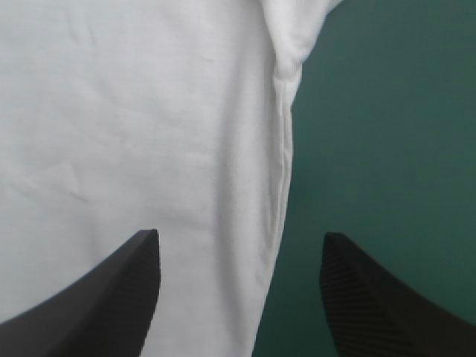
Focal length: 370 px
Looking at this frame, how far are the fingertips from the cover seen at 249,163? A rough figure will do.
Approximately 3 in.

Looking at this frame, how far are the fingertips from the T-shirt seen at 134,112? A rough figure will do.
Approximately 4 in.

